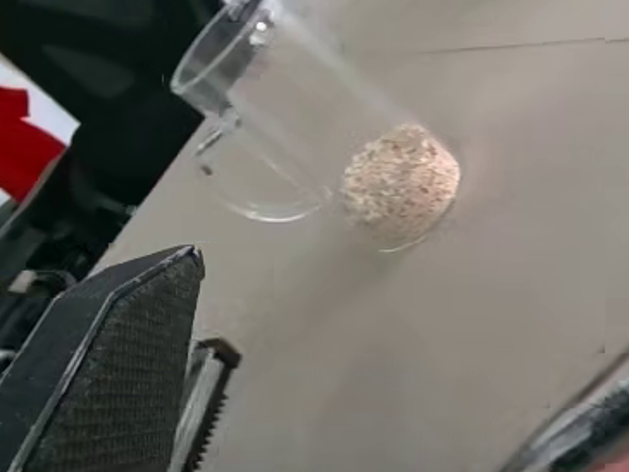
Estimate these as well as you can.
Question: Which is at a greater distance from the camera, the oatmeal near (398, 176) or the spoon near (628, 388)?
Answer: oatmeal

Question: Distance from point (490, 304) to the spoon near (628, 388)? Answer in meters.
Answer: 0.178

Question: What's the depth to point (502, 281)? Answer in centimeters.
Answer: 25.2

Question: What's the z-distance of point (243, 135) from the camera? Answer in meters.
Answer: 0.294

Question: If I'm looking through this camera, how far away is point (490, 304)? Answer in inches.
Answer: 9.9

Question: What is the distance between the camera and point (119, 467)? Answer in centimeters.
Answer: 7.3

